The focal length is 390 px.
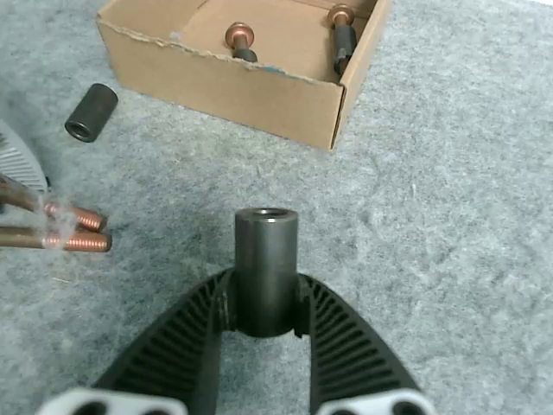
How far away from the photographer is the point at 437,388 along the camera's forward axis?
0.166 meters

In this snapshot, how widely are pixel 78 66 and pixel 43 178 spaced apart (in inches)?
4.65

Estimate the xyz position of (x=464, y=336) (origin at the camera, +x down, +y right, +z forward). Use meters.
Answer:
(0.059, 0.081, 0.179)

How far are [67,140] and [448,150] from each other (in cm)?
23.2

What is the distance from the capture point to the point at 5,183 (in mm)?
185

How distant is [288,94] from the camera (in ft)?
0.702

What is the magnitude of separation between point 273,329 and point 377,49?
0.824 feet

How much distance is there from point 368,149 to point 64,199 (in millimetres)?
175

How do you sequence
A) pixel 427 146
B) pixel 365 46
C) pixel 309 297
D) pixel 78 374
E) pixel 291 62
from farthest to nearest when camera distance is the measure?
pixel 291 62 > pixel 427 146 > pixel 365 46 > pixel 78 374 > pixel 309 297

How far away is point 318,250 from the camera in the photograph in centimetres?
20.1

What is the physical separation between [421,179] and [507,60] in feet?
0.484

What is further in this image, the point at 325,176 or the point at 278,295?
the point at 325,176

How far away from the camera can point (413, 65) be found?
290 mm

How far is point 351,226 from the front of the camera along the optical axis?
0.688 feet

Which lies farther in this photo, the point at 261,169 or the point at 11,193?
the point at 261,169

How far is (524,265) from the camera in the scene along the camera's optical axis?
0.201m

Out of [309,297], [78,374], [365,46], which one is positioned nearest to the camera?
[309,297]

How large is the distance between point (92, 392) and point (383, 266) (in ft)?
0.504

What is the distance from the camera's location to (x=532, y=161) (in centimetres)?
24.1

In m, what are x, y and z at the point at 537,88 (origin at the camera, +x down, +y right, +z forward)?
(-0.086, 0.181, 0.281)

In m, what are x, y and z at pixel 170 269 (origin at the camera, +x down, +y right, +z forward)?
(0.030, -0.057, 0.191)

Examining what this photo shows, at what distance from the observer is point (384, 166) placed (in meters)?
0.234

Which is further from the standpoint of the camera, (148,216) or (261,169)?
(261,169)
